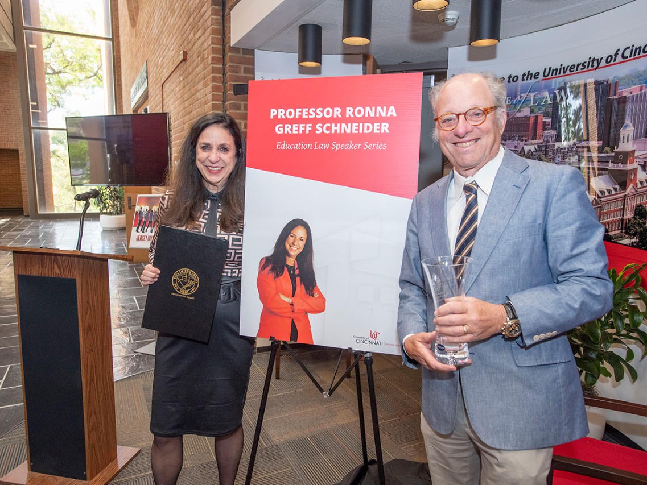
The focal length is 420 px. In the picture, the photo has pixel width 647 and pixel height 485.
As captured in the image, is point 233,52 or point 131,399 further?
point 233,52

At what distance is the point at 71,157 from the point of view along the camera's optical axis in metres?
6.01

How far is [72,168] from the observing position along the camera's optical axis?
609cm

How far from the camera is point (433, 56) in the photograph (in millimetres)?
4440

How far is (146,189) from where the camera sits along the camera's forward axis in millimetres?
6678

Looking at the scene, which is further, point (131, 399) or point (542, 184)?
point (131, 399)

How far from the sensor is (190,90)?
16.1ft

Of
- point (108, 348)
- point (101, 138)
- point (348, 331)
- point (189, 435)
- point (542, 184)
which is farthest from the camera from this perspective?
point (101, 138)

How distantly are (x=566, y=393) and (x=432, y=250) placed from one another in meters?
0.50

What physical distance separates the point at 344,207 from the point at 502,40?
2.86 metres

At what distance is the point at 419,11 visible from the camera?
10.7ft

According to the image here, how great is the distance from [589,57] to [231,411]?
305cm

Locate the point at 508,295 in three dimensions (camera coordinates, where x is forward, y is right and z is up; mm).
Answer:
(1054, 459, -133)

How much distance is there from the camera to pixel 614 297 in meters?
2.02

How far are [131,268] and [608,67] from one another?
6561 millimetres

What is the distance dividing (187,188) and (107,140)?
185 inches

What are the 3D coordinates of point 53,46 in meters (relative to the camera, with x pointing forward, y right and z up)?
(12.28, -7.82, 5.67)

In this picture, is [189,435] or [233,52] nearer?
[189,435]

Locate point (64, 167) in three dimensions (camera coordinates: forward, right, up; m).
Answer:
(12.99, -7.94, 2.30)

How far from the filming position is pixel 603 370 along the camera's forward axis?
6.85 feet

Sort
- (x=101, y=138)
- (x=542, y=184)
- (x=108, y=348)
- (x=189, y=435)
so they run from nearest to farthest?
(x=542, y=184) < (x=108, y=348) < (x=189, y=435) < (x=101, y=138)

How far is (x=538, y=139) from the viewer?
10.3 ft

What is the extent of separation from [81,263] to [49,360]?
456mm
